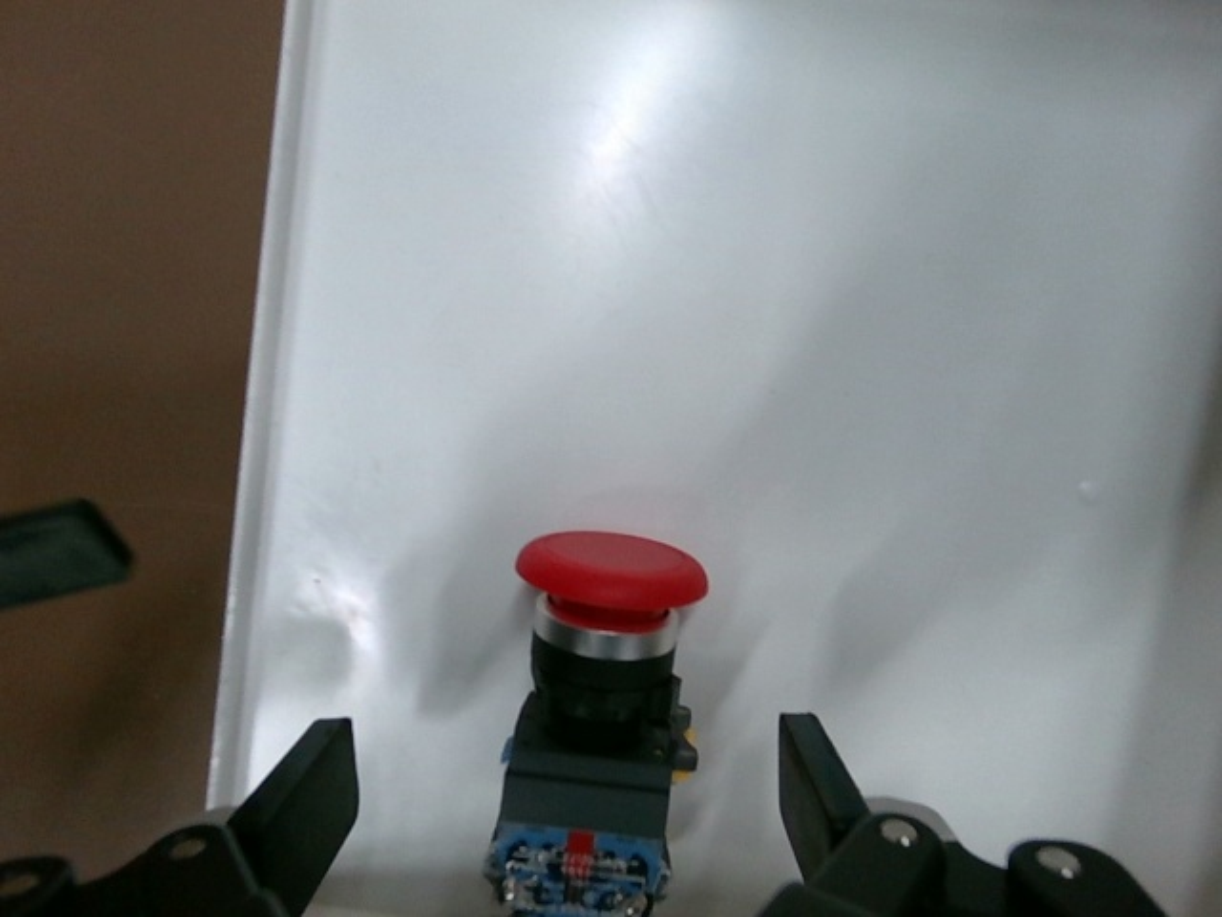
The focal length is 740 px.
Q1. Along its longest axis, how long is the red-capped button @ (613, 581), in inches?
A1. 2.1in

